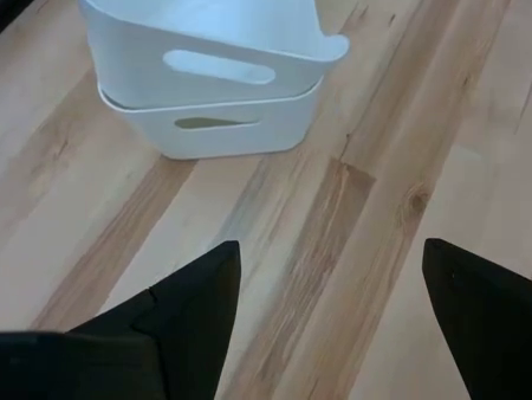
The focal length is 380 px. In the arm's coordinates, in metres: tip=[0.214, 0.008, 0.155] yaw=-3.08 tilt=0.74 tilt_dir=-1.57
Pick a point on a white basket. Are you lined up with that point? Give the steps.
White basket: at (244, 127)
Spot straight below the gripper: (299, 312)
Offset right in the picture ≈ -0.041 m
Offset up in the picture ≈ 0.118 m
Picture right, in the arm's axes = (cos(yaw), sin(yaw)) = (cos(-3.08), sin(-3.08)) = (-0.998, -0.062)
Picture up, in the arm's axes = (-sin(yaw), cos(yaw)) = (0.062, -0.998)
Move = offset right × picture right + offset up × picture up = -0.041 × (-0.998, -0.062) + 0.118 × (0.062, -0.998) = (0.048, -0.115) m
Target = tip + move = (0.214, 0.008) + (0.048, -0.115) = (0.262, -0.107) m
Length of the move = √(0.048² + (-0.115)²) = 0.125 m
Lined up (within 0.02 m)? 0.125 ≥ 0.02, so no
